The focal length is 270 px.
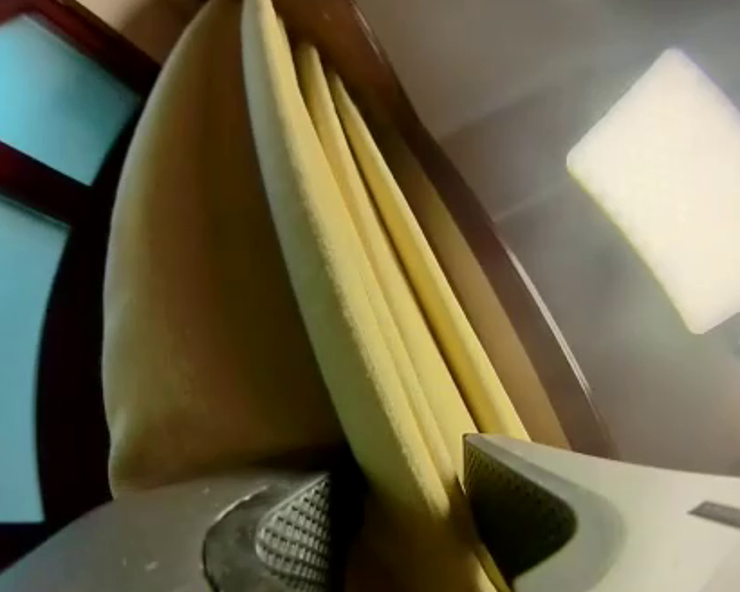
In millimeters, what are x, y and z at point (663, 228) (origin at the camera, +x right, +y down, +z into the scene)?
(483, -122, 293)

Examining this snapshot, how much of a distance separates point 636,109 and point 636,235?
0.717ft

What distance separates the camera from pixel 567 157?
14.90 inches

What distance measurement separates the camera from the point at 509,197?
1105mm

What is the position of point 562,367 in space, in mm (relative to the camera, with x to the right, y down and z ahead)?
(300, 113, 353)

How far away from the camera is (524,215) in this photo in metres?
1.052

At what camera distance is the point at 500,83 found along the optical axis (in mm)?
1151

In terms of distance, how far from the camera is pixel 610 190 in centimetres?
33.8

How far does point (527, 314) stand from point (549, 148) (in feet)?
3.877

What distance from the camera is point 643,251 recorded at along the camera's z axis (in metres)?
0.326

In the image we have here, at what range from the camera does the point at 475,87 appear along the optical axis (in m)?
1.162

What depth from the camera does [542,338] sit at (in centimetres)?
38.0

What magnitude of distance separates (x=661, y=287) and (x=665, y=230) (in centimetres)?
10.7

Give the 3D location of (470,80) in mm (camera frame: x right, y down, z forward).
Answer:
(469, -1121, 1127)

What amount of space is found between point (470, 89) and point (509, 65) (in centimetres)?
26.3

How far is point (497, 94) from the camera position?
3.954 feet
